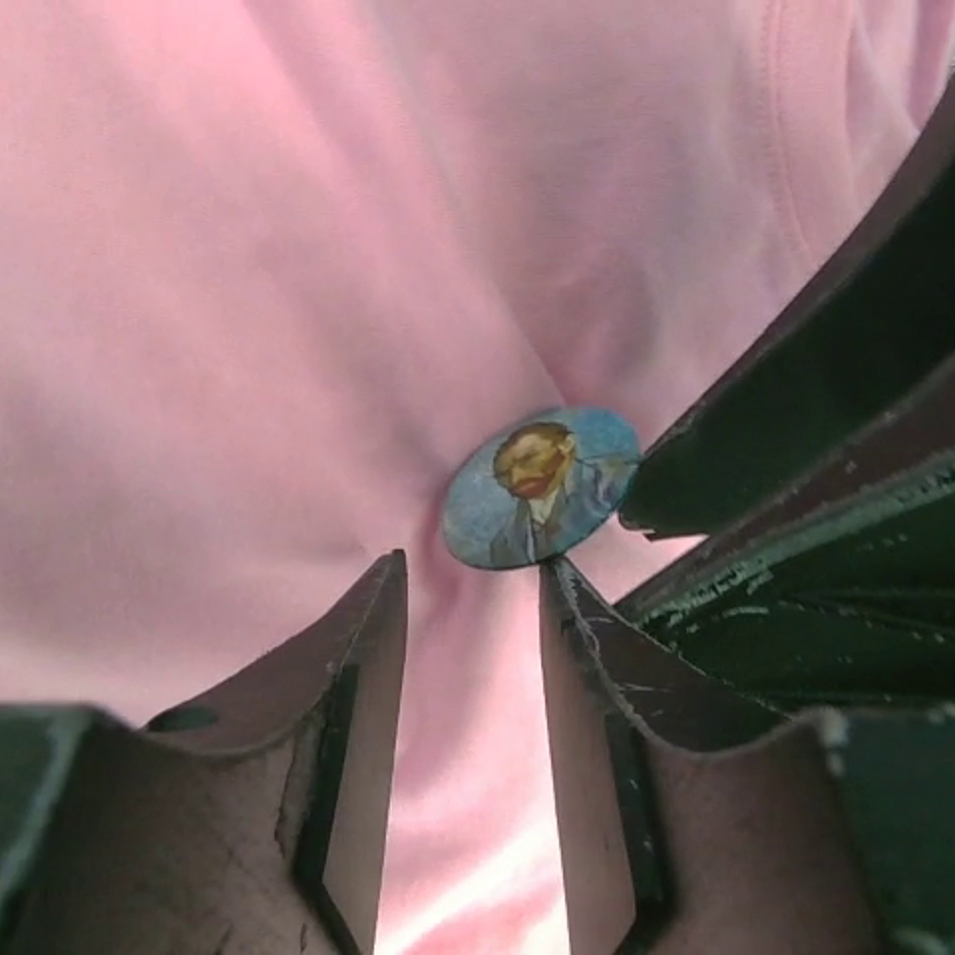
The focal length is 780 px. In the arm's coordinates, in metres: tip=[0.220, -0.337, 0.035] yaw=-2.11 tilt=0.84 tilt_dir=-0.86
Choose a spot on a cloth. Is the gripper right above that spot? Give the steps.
Cloth: at (205, 273)
Going straight down, the gripper lands at: (461, 570)
Error right in the picture ≈ -0.046 m
Error up in the picture ≈ 0.058 m
Picture right, in the arm's axes = (cos(yaw), sin(yaw)) = (cos(-2.11), sin(-2.11)) = (-0.513, -0.858)
Picture up, in the arm's axes = (-sin(yaw), cos(yaw)) = (0.858, -0.513)
Move = error right × picture right + error up × picture up = -0.046 × (-0.513, -0.858) + 0.058 × (0.858, -0.513) = (0.073, 0.010) m
New position = tip + move = (0.220, -0.337) + (0.073, 0.010) = (0.293, -0.327) m
Distance to move = √(0.073² + 0.010²) = 0.074 m
Lined up (within 0.02 m)? 0.074 ≥ 0.02, so no
